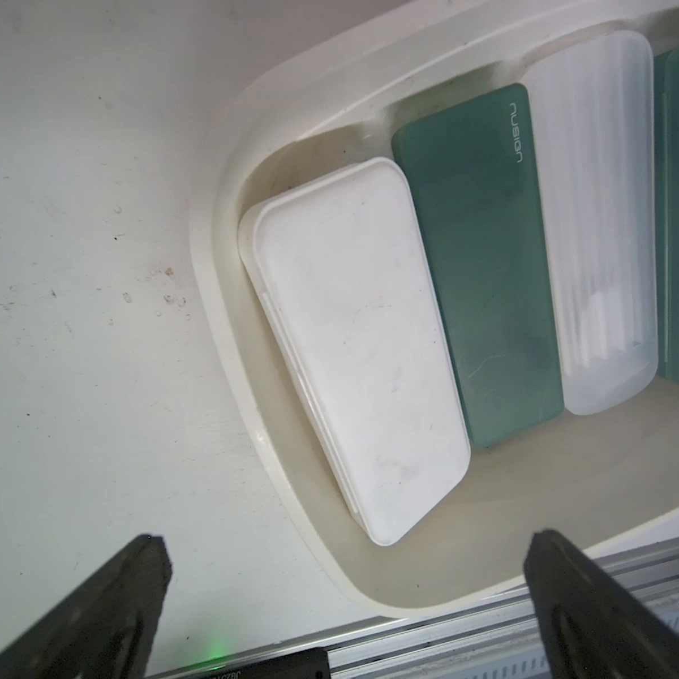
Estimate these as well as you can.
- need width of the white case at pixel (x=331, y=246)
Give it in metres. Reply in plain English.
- My estimate is 0.09 metres.
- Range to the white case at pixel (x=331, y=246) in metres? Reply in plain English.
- 0.18 metres.
